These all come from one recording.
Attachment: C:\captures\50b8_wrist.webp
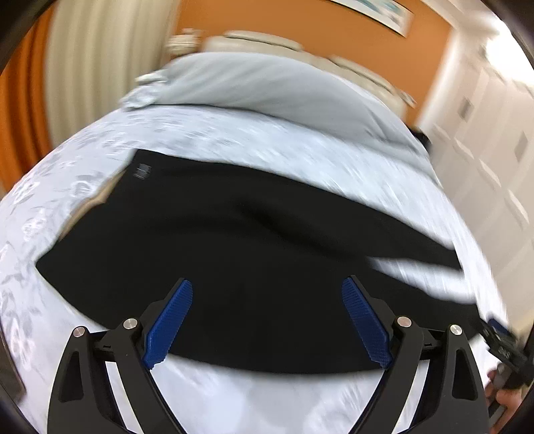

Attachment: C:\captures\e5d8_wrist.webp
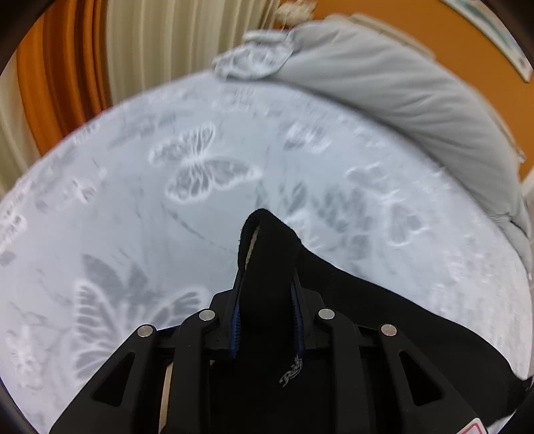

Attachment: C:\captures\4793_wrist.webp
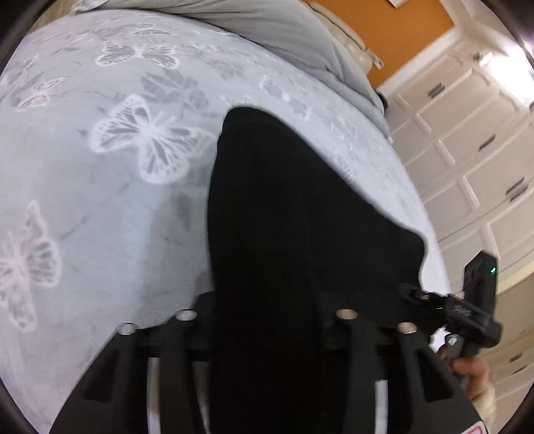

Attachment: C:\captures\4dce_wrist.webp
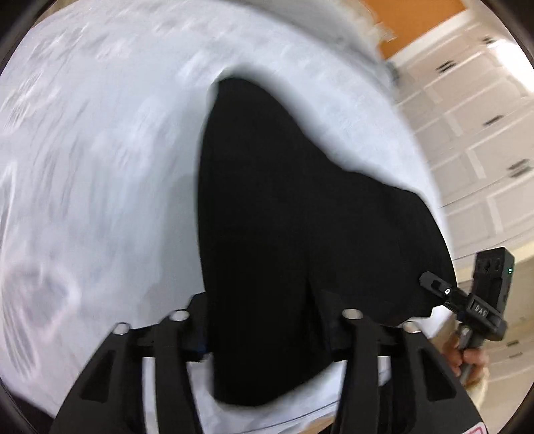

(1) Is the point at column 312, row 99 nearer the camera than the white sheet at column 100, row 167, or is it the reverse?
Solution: the white sheet at column 100, row 167
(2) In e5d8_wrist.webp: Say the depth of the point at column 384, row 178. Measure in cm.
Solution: approximately 28 centimeters
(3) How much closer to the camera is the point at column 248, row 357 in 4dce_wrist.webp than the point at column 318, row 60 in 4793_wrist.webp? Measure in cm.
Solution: 53 centimeters
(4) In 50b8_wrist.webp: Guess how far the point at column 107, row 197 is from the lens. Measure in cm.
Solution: approximately 26 centimeters
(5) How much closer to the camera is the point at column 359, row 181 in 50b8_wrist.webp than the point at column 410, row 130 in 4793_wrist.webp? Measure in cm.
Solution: 89 centimeters
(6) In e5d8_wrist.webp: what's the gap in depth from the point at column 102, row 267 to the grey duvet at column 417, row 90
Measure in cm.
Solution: approximately 20 centimeters
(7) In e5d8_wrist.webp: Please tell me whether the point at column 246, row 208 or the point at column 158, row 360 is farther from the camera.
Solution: the point at column 246, row 208
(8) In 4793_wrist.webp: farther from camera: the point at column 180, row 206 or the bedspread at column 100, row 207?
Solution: the point at column 180, row 206
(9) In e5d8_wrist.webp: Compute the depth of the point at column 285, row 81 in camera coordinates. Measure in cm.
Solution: approximately 42 centimeters
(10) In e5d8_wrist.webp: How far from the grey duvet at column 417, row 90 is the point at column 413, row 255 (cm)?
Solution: approximately 43 centimeters
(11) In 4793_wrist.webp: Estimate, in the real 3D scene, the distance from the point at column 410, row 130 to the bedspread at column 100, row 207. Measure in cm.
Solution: approximately 213 centimeters
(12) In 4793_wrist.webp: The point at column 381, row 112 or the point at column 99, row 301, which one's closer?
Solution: the point at column 99, row 301
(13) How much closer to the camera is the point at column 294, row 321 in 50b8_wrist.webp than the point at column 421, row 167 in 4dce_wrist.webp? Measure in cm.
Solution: 43 centimeters
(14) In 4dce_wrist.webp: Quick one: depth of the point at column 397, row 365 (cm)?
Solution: approximately 6 centimeters
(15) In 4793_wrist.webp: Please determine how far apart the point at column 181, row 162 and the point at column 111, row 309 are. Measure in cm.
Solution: approximately 12 centimeters
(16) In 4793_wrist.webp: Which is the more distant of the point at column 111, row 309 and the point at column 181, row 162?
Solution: the point at column 181, row 162
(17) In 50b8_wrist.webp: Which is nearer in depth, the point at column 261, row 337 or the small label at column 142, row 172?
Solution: the point at column 261, row 337
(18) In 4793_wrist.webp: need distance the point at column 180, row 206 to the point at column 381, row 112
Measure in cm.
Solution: approximately 139 centimeters
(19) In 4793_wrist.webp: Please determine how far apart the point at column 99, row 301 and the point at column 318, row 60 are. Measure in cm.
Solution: approximately 94 centimeters
